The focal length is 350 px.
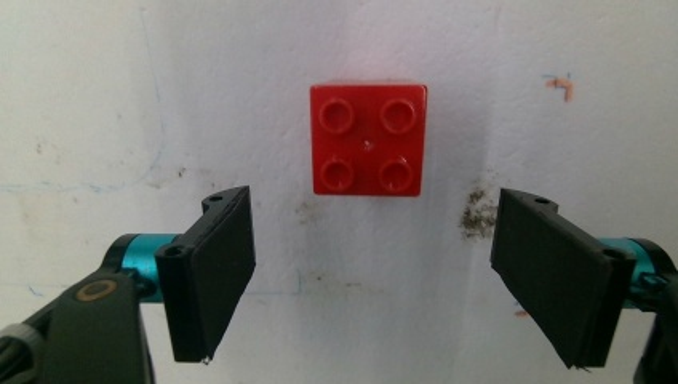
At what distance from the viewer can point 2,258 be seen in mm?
170

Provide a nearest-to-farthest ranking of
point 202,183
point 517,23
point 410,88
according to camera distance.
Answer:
1. point 410,88
2. point 517,23
3. point 202,183

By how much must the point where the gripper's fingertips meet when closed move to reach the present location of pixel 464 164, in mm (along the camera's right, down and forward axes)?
(39, -18, 21)

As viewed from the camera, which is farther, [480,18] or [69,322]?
[480,18]

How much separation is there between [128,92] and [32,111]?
0.147ft

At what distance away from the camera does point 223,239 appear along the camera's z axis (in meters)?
0.082

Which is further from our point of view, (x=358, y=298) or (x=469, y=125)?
(x=358, y=298)

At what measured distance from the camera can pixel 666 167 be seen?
12.9cm

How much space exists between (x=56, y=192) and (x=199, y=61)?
93mm

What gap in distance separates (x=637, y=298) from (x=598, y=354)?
0.049 feet

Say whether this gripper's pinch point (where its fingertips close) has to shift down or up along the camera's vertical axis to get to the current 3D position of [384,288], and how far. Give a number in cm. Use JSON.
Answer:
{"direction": "down", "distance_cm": 3.6}

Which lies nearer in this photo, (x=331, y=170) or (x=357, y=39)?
(x=331, y=170)

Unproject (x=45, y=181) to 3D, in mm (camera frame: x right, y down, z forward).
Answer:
(-131, -5, 154)

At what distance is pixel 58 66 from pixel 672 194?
0.800 feet

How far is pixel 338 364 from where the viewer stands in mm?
174

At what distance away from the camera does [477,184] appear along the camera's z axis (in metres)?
0.137

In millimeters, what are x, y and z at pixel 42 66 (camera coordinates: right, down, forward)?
(-118, -50, 136)

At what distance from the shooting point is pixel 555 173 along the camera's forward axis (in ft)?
0.436

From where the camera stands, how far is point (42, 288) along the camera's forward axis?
0.174 metres

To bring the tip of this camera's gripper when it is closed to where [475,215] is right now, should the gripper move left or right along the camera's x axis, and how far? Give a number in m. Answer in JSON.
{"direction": "right", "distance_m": 0.046}

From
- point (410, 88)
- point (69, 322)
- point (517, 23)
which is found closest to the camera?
point (69, 322)

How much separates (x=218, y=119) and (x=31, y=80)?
78mm

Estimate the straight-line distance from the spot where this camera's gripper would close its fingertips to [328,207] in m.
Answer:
0.035

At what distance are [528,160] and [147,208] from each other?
16.0cm

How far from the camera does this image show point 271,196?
5.76 inches

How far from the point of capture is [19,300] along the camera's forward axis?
178 millimetres

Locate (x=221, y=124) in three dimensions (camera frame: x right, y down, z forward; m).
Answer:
(-0.047, -0.027, 0.138)
